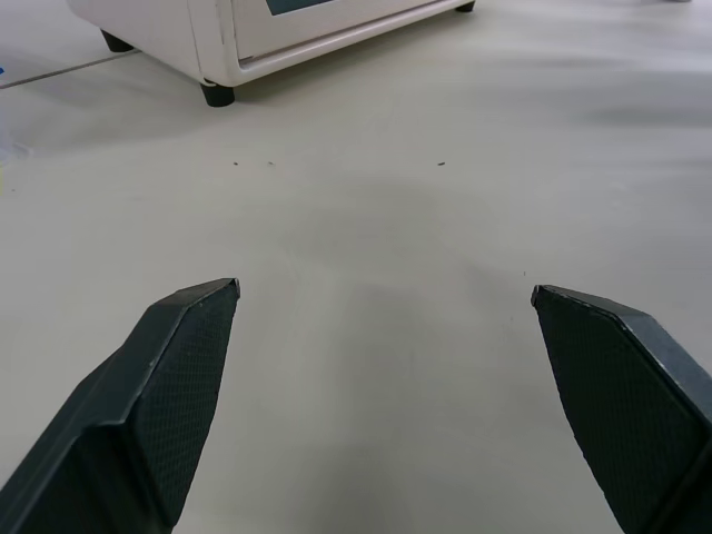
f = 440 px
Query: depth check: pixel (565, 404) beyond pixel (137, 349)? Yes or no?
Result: yes
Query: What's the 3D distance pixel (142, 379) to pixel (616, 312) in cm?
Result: Just about 7.6 centimetres.
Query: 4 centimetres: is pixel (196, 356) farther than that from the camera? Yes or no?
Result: yes
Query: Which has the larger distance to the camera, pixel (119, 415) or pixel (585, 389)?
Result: The farther one is pixel (585, 389).
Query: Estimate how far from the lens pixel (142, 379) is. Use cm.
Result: About 6.0 centimetres from the camera.
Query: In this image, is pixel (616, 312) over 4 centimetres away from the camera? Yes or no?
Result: yes
